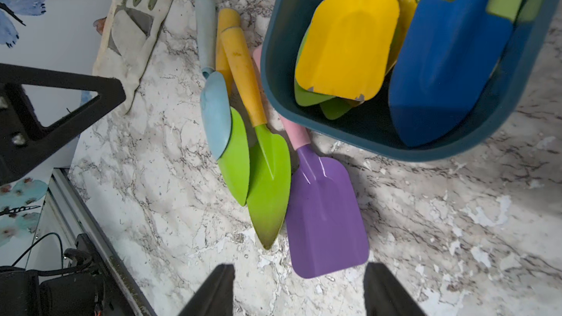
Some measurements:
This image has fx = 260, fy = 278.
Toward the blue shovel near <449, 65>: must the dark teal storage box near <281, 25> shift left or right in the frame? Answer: right
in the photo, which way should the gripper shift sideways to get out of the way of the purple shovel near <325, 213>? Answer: left
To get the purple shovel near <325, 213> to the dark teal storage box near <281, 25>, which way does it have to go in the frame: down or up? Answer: up
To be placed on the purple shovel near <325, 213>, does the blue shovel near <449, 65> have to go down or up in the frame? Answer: down
